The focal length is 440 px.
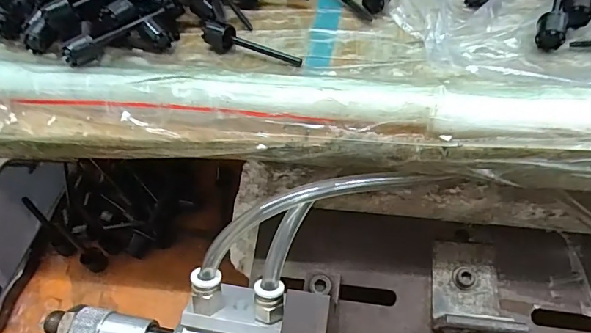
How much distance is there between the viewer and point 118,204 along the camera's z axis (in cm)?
35.8

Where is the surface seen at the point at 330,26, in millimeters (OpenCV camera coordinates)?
(21, -86, 268)

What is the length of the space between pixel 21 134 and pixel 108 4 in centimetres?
8.6

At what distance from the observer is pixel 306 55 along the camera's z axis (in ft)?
0.819

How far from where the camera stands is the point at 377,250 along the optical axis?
0.879 ft

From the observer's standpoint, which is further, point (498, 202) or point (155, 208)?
point (155, 208)

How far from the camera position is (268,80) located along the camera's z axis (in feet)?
0.702

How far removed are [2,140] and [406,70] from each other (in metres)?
0.221

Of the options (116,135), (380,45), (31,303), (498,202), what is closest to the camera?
(116,135)

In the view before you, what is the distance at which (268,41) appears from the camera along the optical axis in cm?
26.4

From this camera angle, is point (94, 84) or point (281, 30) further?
point (281, 30)

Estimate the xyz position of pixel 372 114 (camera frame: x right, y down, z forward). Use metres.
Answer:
(0.035, -0.024, 0.199)

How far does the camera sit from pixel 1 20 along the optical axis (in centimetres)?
26.4

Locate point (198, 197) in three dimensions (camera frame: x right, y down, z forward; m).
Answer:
(-0.079, 0.025, 0.356)

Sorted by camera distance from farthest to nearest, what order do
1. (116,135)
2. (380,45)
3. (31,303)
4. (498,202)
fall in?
(31,303), (498,202), (380,45), (116,135)

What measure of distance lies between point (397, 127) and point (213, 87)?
0.300 ft

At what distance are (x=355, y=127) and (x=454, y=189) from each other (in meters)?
0.116

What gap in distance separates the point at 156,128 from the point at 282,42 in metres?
0.092

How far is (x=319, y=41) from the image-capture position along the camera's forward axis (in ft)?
0.848

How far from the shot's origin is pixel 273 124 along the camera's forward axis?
21.1 centimetres

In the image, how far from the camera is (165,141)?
22.0 centimetres

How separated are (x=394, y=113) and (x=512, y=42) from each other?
0.308 ft

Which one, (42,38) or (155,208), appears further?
(155,208)
